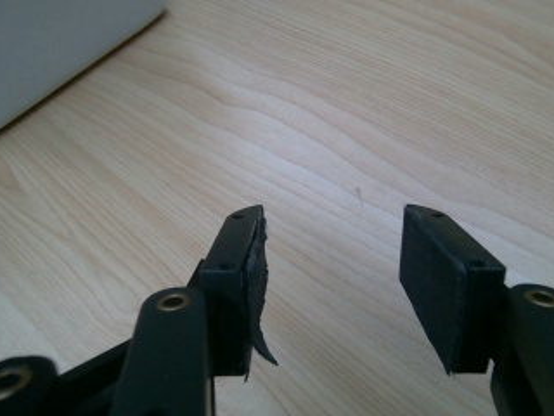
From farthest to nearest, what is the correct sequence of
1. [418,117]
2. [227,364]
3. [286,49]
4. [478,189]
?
[286,49] > [418,117] > [478,189] > [227,364]

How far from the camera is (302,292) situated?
0.164 meters

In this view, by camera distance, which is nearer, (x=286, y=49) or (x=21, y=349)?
(x=21, y=349)

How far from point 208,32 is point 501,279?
23.2 centimetres

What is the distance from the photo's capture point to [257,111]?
209 millimetres

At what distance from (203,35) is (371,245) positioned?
172 mm

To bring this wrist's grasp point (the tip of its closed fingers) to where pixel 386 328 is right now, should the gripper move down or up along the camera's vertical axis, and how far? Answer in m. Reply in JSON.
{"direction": "down", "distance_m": 0.043}

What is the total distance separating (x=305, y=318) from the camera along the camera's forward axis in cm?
15.9

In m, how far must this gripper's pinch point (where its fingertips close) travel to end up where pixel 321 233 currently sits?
0.063

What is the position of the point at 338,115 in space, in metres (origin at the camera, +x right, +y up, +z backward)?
(0.033, 0.050, -0.200)

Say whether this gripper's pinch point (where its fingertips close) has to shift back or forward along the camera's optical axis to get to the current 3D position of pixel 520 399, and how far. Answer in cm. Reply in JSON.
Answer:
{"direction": "back", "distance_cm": 5.1}

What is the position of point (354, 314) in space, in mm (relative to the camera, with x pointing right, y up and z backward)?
(33, -45, -156)

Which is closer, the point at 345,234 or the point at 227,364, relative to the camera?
the point at 227,364

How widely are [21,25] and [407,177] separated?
0.211 m

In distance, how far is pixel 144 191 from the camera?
199 mm

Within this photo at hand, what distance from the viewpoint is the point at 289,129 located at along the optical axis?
20.1 cm

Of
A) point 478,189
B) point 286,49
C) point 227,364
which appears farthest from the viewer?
point 286,49

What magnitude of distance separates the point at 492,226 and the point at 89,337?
0.186 m

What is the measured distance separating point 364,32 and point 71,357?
0.228 metres

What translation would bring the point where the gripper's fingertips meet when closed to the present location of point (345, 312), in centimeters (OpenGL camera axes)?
(1.3, -3.8, -4.6)

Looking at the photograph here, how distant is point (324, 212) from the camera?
17.8cm

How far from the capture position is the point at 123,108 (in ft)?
0.740

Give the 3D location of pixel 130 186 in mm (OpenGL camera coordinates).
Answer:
(-76, 11, -201)

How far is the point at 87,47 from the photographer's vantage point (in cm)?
23.1

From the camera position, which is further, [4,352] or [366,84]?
[366,84]

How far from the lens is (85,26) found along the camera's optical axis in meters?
0.222

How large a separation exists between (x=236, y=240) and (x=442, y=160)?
0.442 feet
